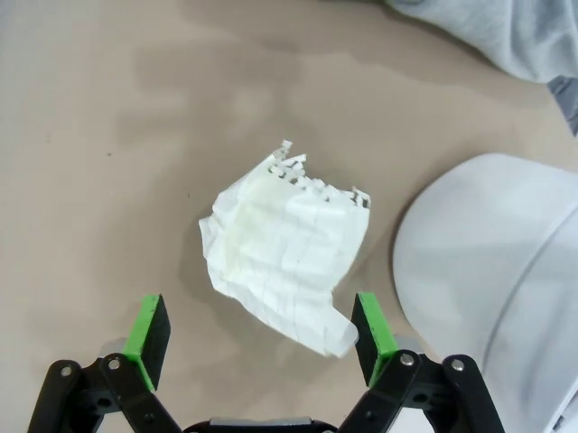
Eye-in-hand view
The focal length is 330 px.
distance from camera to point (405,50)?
Close to 15.7 centimeters.
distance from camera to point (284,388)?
Close to 21.4 centimeters.
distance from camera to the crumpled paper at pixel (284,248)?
Close to 13.1 centimeters.
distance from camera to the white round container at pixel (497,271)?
Close to 11.6 centimeters.
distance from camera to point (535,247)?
Close to 10.5 centimeters.
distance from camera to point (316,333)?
Close to 12.6 centimeters.
